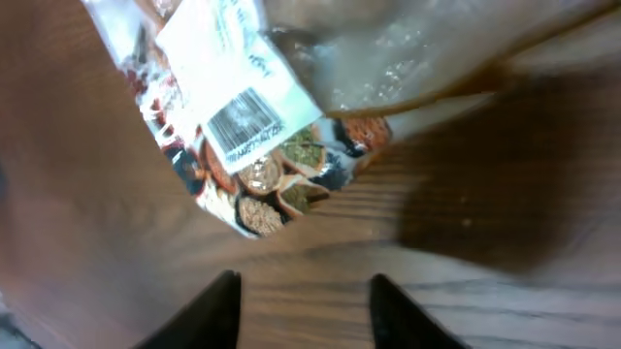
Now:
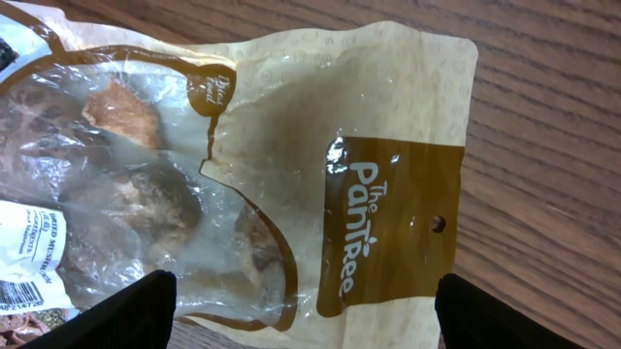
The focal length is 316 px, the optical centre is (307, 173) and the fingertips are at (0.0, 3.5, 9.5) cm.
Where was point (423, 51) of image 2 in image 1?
out of view
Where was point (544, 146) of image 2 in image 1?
out of view
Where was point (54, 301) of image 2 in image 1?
[294, 115]
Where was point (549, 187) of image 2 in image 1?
out of view
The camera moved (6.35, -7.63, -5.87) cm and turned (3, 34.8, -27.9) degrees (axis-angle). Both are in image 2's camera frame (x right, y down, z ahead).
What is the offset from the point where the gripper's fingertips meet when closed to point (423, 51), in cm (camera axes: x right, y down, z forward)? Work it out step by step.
In image 1: out of view, so can't triangulate
Estimated depth ≈ 13.2 cm
Right of the camera = (x - centre x) * depth / focal length = (423 - 307) * 13.2 / 316 = 4.8 cm
Down from the camera = (y - centre y) * depth / focal length = (51 - 173) * 13.2 / 316 = -5.1 cm
From the fingertips = (right, down, depth) - fingertips = (4.8, -5.1, 13.2) - (0.0, 3.5, 9.5) = (4.8, -8.6, 3.7) cm
If I closed now, would that point be between the fingertips? no
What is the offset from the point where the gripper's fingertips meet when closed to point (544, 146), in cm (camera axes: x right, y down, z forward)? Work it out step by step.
In image 1: out of view, so can't triangulate
Estimated depth ≈ 13.5 cm
Right of the camera ≈ 10.3 cm
Down from the camera ≈ -1.1 cm
From the fingertips = (right, down, depth) - fingertips = (10.3, -1.1, 13.5) - (0.0, 3.5, 9.5) = (10.3, -4.6, 4.0) cm
If I closed now, would that point be between the fingertips? no
